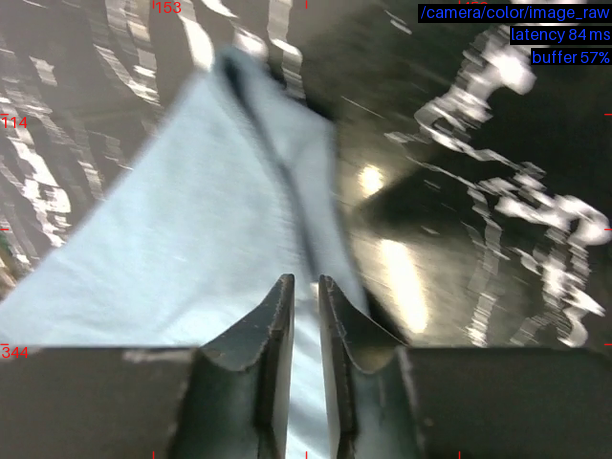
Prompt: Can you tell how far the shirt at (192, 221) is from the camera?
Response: 8.5 inches

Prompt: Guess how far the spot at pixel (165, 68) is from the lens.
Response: 7.1 inches

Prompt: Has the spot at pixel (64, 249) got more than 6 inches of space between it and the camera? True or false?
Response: true

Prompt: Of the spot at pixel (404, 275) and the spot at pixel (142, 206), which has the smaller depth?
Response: the spot at pixel (404, 275)

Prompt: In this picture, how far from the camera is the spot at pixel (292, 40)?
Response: 5.7 inches

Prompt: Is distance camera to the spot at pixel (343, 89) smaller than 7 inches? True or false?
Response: true

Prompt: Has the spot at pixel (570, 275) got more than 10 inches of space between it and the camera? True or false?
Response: false

